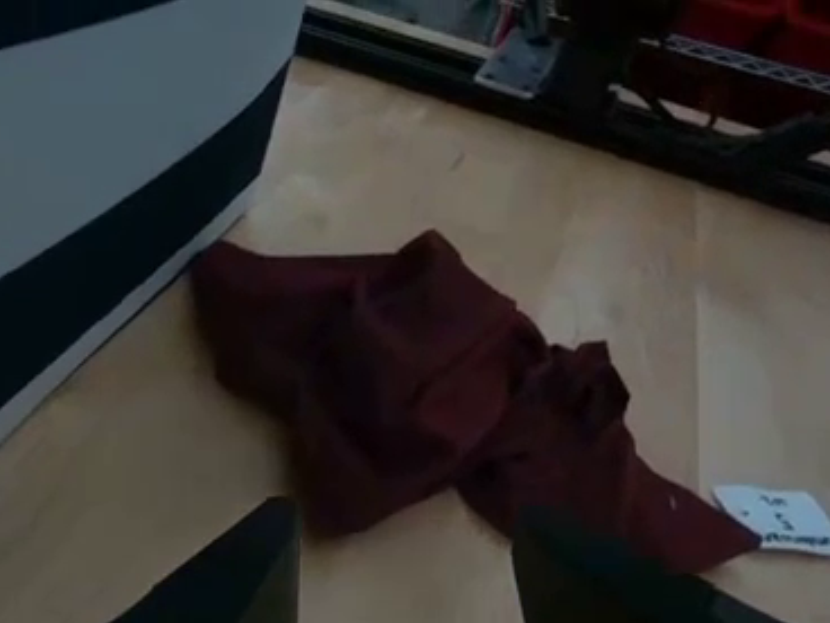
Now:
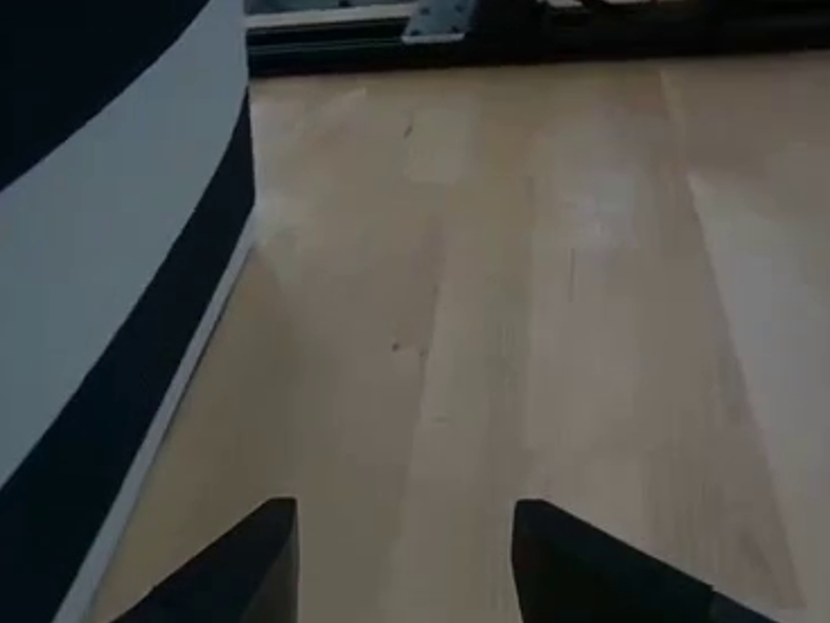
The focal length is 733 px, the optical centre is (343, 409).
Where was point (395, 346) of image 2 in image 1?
hidden
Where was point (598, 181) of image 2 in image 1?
[616, 272]
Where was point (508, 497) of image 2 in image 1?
[459, 533]
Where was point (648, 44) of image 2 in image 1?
[693, 164]
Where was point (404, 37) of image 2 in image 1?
[477, 76]
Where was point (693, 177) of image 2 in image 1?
[701, 298]
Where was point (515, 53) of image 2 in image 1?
[573, 128]
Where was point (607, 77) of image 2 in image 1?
[649, 182]
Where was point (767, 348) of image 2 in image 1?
[726, 474]
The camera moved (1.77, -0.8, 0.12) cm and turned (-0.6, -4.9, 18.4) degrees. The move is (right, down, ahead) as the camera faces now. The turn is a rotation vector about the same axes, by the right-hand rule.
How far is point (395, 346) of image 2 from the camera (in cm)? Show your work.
In image 1: hidden, so can't triangulate
Depth: about 33.2 cm
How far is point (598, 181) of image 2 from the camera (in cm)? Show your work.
In image 1: (616, 272)
Lens distortion: small
Without the rotation = (616, 272) rotated by (0.6, 4.9, -18.4) degrees = (628, 167)
Parallax in x = 628 - 598 = 30 px
Pixels from centre = 628 - 343 = 285 px
Depth = (focal length * move right - pixels from centre * move ahead) / parallax = (733 * 1.77 - 285 * 0.12) / 30 = (1297.41 - 34.2) / 30 = 1263.21 / 30 = 42.1 cm
